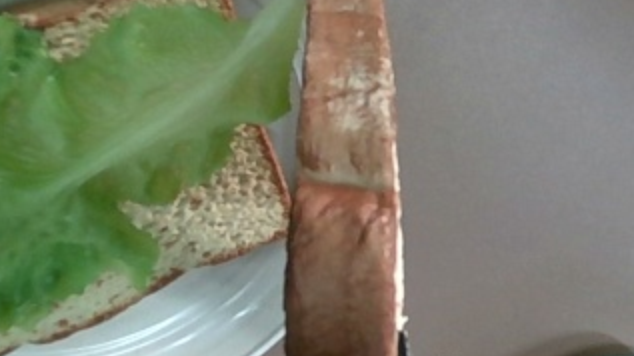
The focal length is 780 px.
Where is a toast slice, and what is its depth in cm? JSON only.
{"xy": [343, 295], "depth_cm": 11.6}
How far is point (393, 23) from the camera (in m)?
0.30
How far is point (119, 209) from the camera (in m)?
0.23
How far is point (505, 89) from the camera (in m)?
0.35
